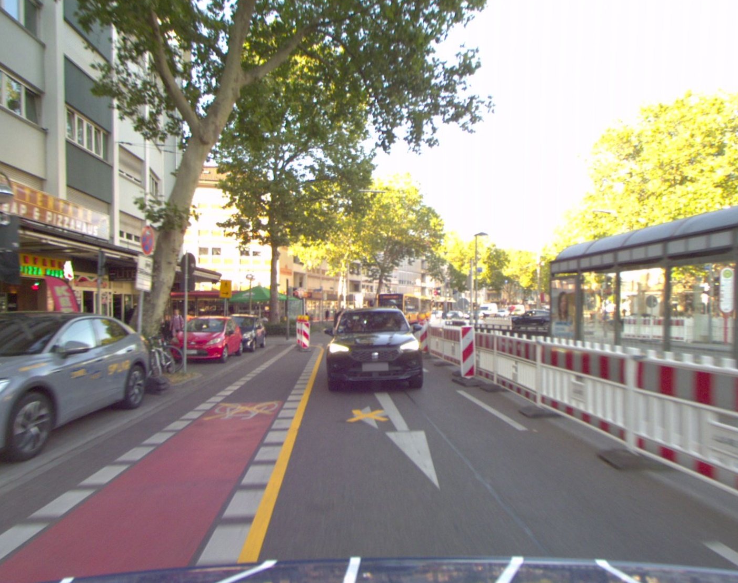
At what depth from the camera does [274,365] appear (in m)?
15.3

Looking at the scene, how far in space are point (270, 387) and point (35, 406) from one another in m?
5.76

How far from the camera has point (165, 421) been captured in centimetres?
753

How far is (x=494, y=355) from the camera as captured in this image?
354 inches

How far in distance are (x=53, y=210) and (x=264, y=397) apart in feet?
26.9

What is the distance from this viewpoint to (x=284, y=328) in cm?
2893

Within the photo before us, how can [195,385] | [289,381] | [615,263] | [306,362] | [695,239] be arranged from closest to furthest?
[695,239], [615,263], [195,385], [289,381], [306,362]

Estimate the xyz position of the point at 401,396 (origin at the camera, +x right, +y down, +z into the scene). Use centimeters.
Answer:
(61, 204, 913)

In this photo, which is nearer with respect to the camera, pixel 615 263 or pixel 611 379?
pixel 611 379

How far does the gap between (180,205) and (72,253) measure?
22.7 feet

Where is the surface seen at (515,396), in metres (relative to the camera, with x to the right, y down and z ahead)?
(2.34, 1.71, 7.69)

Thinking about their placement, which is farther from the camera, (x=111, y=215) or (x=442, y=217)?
(x=442, y=217)

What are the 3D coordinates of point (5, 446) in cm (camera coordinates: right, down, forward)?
(-366, 156, 462)

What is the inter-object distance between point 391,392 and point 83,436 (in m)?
5.44

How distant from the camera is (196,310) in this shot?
48.2m

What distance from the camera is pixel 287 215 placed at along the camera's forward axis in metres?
30.4

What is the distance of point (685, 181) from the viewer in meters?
44.8

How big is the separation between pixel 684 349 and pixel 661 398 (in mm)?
17780

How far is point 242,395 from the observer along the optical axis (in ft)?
32.1

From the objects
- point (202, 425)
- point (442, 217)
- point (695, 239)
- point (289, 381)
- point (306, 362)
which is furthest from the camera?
point (442, 217)

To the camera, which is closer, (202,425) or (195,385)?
(202,425)

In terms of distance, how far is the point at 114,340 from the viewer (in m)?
7.40

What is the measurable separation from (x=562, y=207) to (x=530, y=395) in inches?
3057
